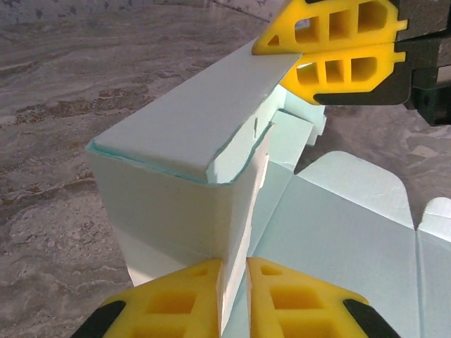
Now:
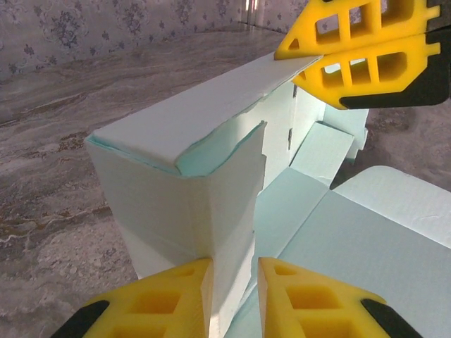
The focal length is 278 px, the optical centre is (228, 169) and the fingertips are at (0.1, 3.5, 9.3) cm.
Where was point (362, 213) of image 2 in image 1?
[323, 195]
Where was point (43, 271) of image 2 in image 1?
[18, 246]
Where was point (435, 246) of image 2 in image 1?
[382, 220]
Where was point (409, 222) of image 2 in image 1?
[361, 200]
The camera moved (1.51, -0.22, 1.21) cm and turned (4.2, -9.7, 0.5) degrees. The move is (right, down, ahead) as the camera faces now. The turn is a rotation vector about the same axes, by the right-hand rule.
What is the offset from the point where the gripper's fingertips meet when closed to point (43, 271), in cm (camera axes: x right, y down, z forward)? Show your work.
In image 1: (18, 246)
Lens distortion: small
With the camera's turn undone = (18, 246) rotated by (-4.2, 9.7, -0.5) degrees = (81, 261)
Disparity in x = 81 - 43 = 38 px
Pixels from centre = 81 - 228 = -147 px
Depth = (focal length * move right - pixels from centre * move ahead) / disparity = (278 * 1.51 - (-147) * 1.21) / 38 = (419.78 - (-177.87)) / 38 = 597.65 / 38 = 15.7 cm
Right of the camera ≈ -10.7 cm
Down from the camera ≈ 5.9 cm
Offset = (right, down, depth) - fingertips = (-10.7, 5.9, 15.7) - (0.1, 3.5, 9.3) = (-10.8, 2.4, 6.4) cm
Between the fingers? no
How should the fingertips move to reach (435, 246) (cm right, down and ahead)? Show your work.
In image 1: (382, 220)
Lens distortion: too large to triangulate
Depth by eye ≈ 17.4 cm
Right of the camera ≈ 13.2 cm
Down from the camera ≈ 4.9 cm
Offset = (right, down, depth) - fingertips = (13.2, 4.9, 17.4) - (0.1, 3.5, 9.3) = (13.1, 1.4, 8.1) cm
Between the fingers? no
